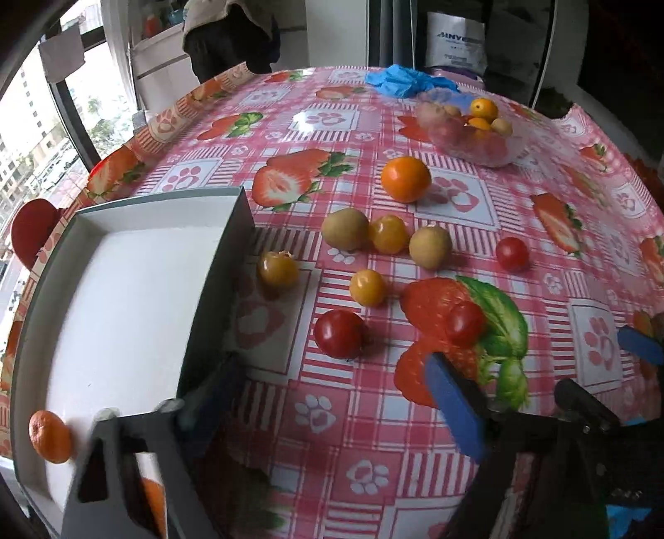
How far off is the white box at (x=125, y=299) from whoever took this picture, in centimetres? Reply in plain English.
The white box at (x=125, y=299) sits 13.7 cm from the camera.
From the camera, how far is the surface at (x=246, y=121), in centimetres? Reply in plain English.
The surface at (x=246, y=121) is at a depth of 26.7 cm.
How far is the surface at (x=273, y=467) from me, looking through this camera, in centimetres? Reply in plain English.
The depth at the surface at (x=273, y=467) is 9.5 cm.
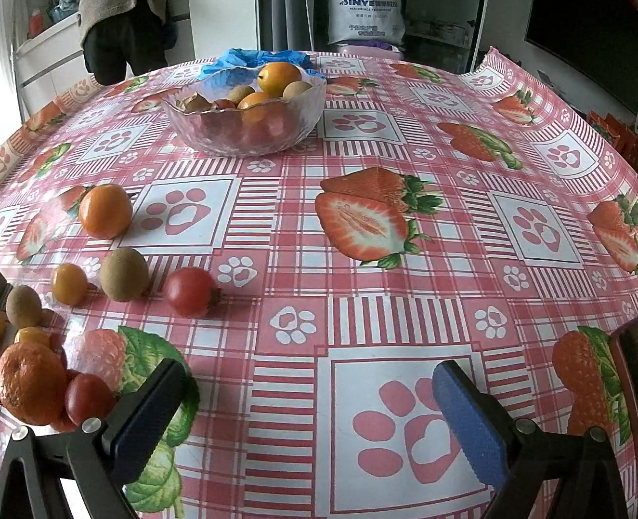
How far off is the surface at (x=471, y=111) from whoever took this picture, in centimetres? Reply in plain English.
The surface at (x=471, y=111) sits 31.3 cm from the camera.
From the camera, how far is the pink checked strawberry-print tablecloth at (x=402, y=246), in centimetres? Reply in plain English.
The pink checked strawberry-print tablecloth at (x=402, y=246) is at a depth of 15.4 cm.
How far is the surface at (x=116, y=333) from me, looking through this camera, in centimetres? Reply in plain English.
The depth at the surface at (x=116, y=333) is 11.5 cm.
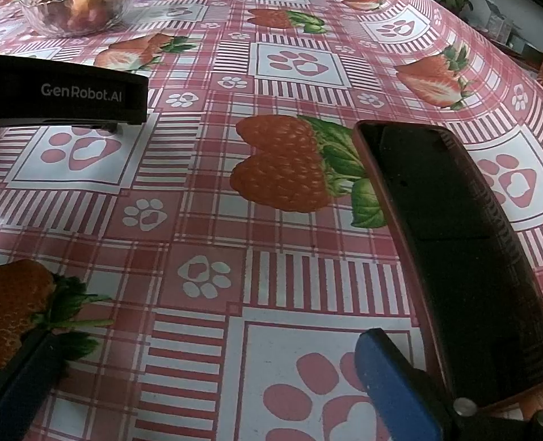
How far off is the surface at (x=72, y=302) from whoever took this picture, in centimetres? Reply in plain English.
The surface at (x=72, y=302) sits 11.0 cm from the camera.
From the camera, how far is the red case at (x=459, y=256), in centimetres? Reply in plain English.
The red case at (x=459, y=256) is at a depth of 13.8 cm.
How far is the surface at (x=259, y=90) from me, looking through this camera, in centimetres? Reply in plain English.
The depth at the surface at (x=259, y=90) is 22.0 cm.
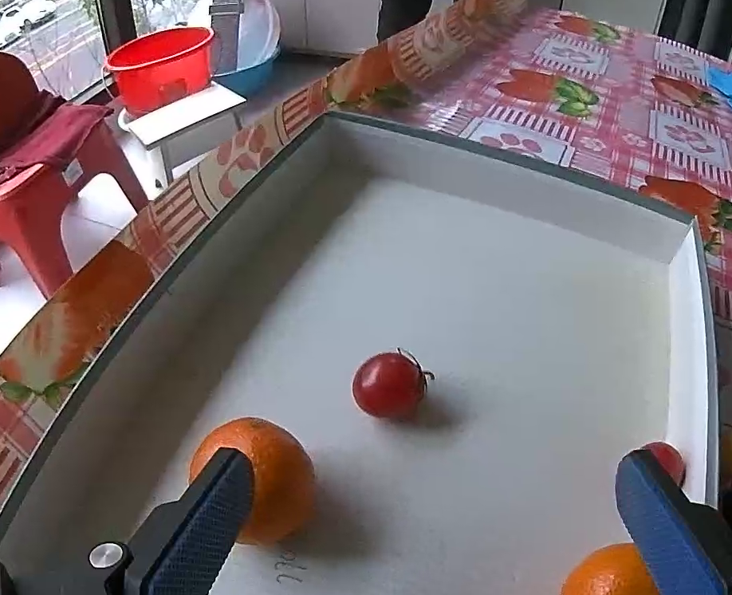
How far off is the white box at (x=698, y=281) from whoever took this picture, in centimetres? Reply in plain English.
The white box at (x=698, y=281) sits 17.8 cm from the camera.
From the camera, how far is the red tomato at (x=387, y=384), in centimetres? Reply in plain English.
The red tomato at (x=387, y=384) is at a depth of 16.0 cm.
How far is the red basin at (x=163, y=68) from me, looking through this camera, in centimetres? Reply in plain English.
The depth at the red basin at (x=163, y=68) is 115.9 cm.
